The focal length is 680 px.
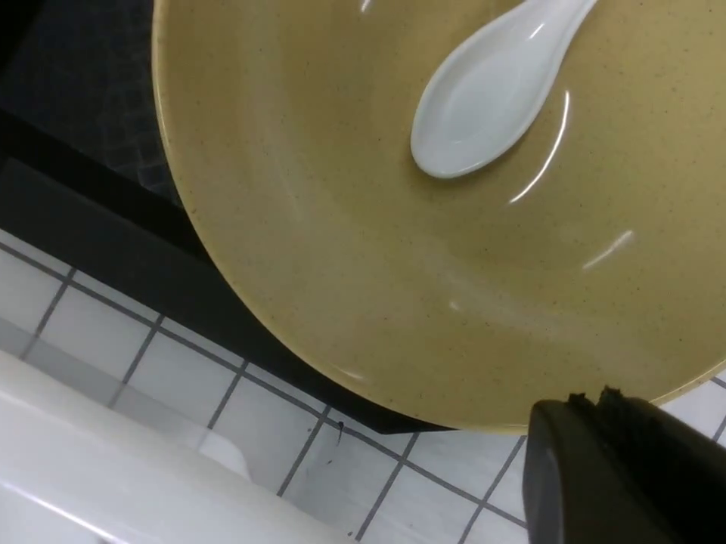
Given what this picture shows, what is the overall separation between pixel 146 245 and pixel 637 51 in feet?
0.621

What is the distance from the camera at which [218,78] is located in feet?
0.672

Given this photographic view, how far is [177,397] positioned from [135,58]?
13.2cm

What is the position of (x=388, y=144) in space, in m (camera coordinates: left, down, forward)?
(-0.009, -0.048, 0.259)

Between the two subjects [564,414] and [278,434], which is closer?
[564,414]

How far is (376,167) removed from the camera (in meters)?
0.257

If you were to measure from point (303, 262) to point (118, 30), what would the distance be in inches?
4.91

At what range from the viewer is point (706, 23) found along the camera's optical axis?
23.9cm

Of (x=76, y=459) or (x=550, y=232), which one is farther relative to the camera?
(x=550, y=232)

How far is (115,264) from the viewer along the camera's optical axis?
0.245m

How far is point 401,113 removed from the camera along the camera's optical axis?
26.0cm

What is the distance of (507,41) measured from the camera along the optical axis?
24.9 centimetres

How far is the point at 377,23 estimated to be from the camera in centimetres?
25.2

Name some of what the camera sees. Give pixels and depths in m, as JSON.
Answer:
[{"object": "bowl", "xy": [373, 248], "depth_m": 0.245}, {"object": "spoon", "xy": [479, 122], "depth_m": 0.256}]

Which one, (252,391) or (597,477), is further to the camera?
(252,391)

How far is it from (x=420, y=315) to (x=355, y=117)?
7.8cm

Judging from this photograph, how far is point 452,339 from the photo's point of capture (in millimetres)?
229

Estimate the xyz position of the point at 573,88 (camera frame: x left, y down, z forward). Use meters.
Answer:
(-0.078, -0.069, 0.260)
